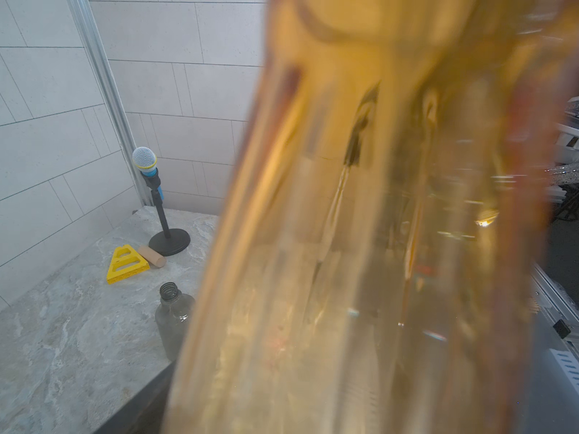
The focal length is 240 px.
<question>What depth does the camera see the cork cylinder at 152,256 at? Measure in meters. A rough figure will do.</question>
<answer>0.66 m.</answer>
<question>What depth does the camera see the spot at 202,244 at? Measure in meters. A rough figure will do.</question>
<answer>0.73 m.</answer>
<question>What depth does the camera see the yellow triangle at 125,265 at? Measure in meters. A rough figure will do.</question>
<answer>0.65 m.</answer>
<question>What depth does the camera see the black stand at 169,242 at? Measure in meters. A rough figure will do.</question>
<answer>0.72 m.</answer>
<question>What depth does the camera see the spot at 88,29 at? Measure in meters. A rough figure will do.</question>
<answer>0.68 m.</answer>
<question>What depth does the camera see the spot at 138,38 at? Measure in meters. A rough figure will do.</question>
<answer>0.68 m.</answer>
